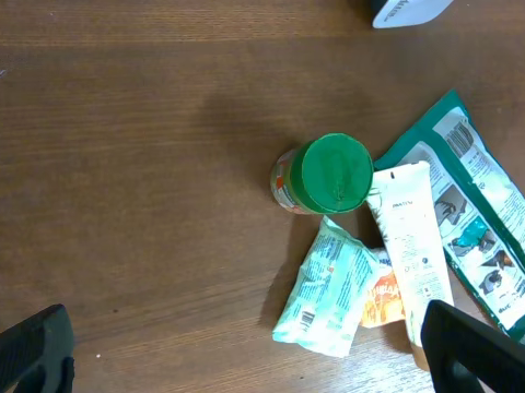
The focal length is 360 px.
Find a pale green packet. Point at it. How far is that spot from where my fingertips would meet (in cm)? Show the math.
Where the fingertips would meet: at (245, 322), depth ≈ 9.5 cm
Pale green packet: at (322, 314), depth ≈ 34.0 cm
Ahead = object depth - fingertip depth = 34.0 - 9.5 = 24.5 cm
Right of the fingertips ≈ 7.1 cm
Down from the fingertips ≈ 7.9 cm
Total distance = √(ahead² + right² + down²) = √(24.5² + 7.1² + 7.9²) = 26.7 cm
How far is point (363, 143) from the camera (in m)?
0.398
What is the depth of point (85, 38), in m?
0.335
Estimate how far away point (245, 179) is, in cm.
36.3
